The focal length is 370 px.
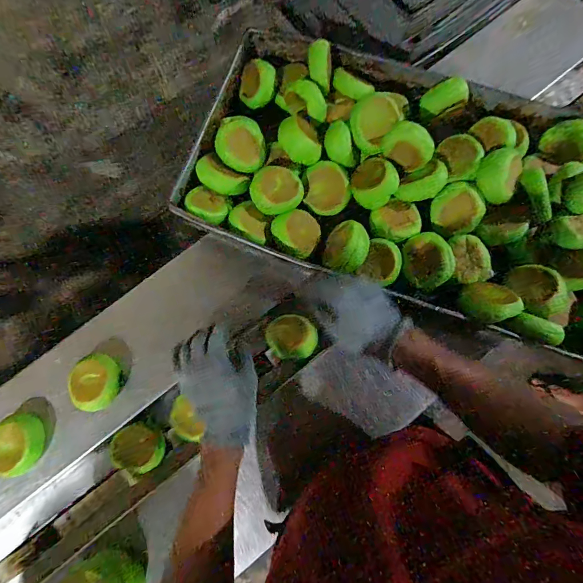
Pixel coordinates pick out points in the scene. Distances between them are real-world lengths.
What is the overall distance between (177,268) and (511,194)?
0.528m

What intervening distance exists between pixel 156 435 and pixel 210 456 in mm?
87

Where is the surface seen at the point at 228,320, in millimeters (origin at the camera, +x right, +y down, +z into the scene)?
(-102, 48, 605)

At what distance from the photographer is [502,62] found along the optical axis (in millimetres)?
868

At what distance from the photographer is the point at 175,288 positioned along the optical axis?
0.608 m

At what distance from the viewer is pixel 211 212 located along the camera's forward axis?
56.8cm

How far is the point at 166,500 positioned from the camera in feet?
1.783

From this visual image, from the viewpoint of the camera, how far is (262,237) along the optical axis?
0.568 metres

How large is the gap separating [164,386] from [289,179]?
37.5 centimetres

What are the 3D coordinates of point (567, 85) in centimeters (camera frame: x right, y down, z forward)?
(53.1, -39.6, 71.7)

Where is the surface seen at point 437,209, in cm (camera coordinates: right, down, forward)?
(22.7, -12.7, 57.9)

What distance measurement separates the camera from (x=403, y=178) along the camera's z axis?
22.11 inches

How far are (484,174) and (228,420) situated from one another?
545 mm

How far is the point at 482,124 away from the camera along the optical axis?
0.579m

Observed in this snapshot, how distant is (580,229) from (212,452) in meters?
0.645

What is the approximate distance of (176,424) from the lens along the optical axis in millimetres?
576

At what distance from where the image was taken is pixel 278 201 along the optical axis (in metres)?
0.575

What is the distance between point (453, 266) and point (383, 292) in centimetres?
10.7
